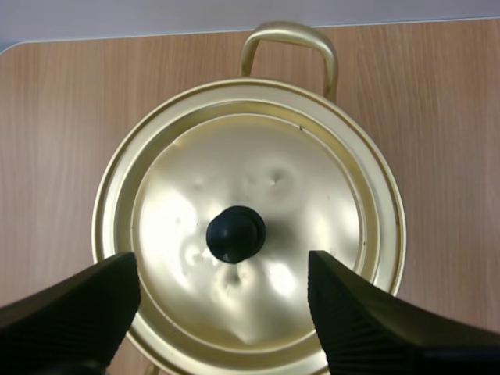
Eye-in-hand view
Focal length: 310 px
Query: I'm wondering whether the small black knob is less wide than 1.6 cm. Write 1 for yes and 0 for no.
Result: 0
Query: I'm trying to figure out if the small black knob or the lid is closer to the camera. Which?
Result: small black knob
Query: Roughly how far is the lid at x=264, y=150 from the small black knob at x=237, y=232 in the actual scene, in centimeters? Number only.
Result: 5.1
